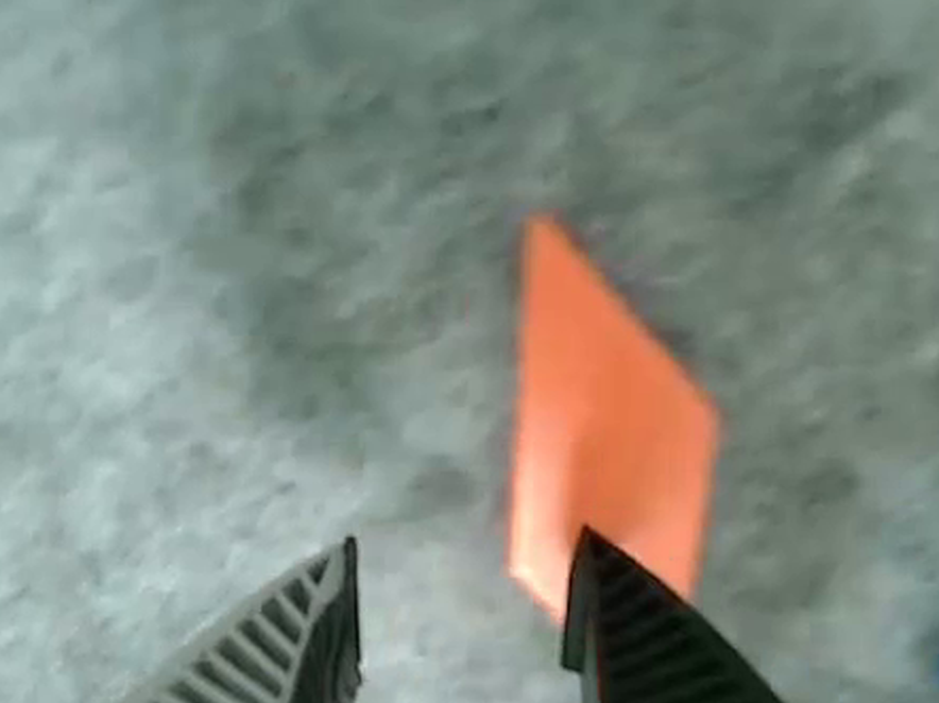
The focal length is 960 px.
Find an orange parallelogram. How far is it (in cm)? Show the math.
Pixel: (604, 421)
Endpoints: (515, 417), (716, 428)
Apparent span = sqrt((716 - 515)^2 + (428 - 417)^2) = 201 px
True span ≈ 2.7 cm
Distance from the camera = focal length * true span / apparent span = 960 * 2.7 / 201 = 12.9 cm
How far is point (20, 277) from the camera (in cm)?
11.7
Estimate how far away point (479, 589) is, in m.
0.13
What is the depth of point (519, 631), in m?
0.13
